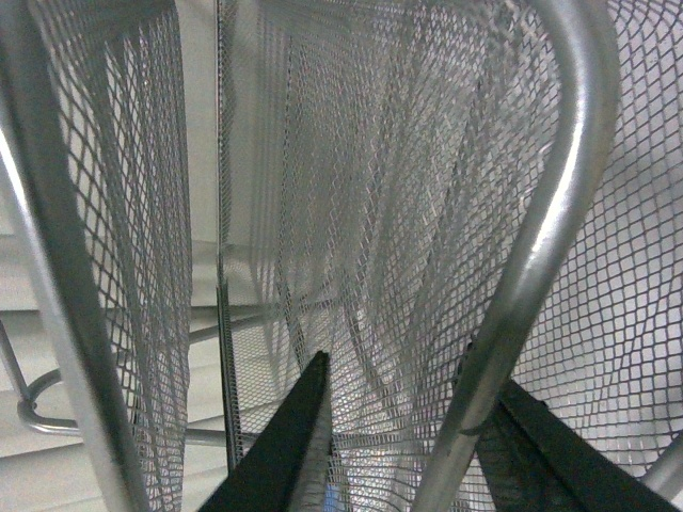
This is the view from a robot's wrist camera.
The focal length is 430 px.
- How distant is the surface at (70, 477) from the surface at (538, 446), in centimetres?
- roughly 56.4 centimetres
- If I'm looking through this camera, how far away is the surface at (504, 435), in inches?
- roughly 3.0 inches
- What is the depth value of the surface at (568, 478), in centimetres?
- roughly 6.2 centimetres
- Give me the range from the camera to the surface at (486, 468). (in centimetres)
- roughly 8.1 centimetres
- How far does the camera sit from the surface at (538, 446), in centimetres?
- roughly 6.8 centimetres
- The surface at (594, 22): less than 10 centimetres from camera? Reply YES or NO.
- YES
